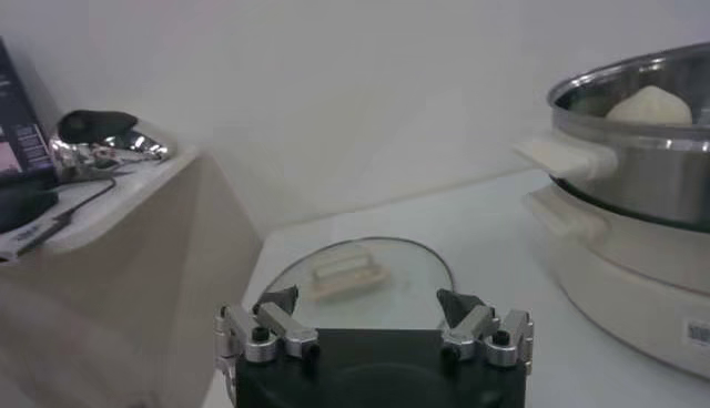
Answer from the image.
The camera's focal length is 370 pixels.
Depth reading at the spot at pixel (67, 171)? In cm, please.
I'd estimate 61.2 centimetres.
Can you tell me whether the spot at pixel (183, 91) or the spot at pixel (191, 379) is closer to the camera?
I'd say the spot at pixel (183, 91).
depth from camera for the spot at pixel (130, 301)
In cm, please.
The camera is 80.7 centimetres from the spot at pixel (130, 301).
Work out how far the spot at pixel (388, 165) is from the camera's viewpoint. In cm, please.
Somewhere near 70.0 centimetres.
